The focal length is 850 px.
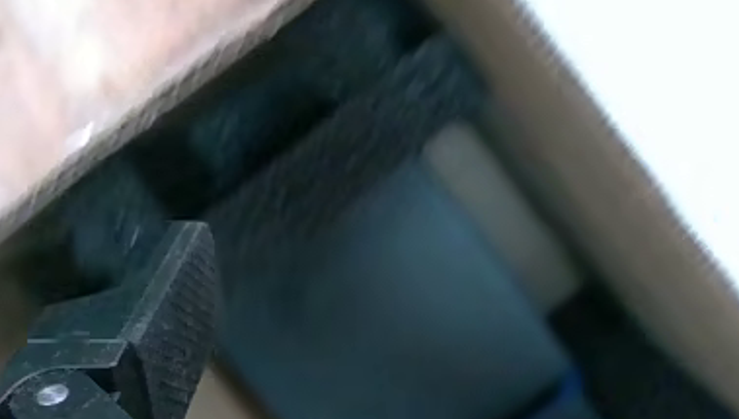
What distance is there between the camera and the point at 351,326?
0.505 m

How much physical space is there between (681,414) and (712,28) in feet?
0.719

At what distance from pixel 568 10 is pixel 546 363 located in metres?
0.214

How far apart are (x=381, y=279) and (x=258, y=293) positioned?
0.072m

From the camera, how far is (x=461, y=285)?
50.8cm

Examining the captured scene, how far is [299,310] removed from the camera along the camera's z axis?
0.502 metres

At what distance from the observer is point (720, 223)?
48.3cm

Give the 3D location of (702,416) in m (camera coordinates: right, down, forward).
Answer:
(0.183, 0.113, 0.455)

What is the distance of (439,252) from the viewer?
1.650 feet

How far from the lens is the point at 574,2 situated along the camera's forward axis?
1.519ft

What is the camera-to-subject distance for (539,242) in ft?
1.784

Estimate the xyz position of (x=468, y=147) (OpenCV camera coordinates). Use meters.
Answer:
(0.063, -0.039, 0.526)

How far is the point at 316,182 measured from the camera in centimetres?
44.1

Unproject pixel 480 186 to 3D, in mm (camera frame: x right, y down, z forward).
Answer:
(71, -15, 533)

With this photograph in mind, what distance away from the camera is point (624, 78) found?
469 mm
